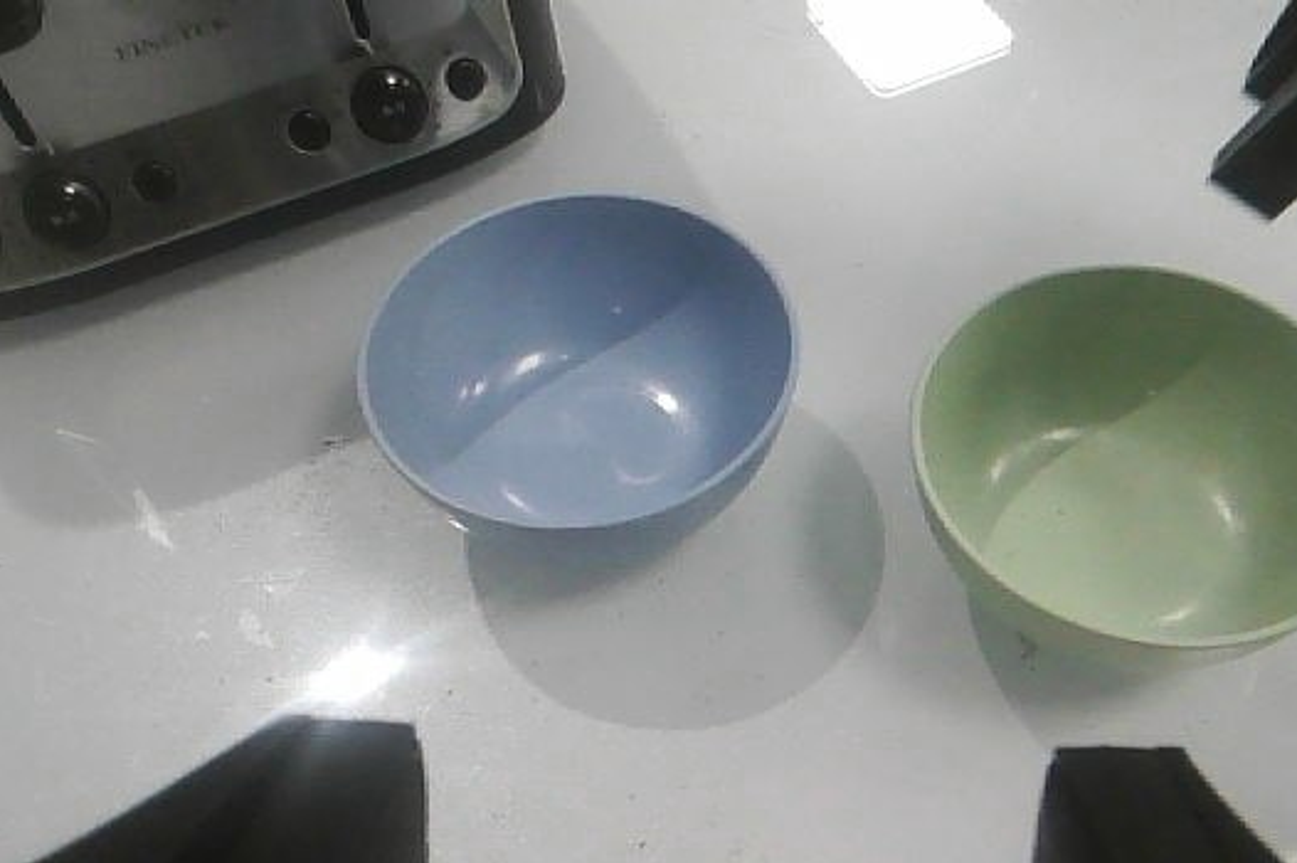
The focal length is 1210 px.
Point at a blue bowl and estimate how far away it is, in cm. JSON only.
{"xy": [578, 368], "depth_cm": 43.4}
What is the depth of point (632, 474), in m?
0.414
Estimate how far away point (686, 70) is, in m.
0.526
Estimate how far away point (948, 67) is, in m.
0.521
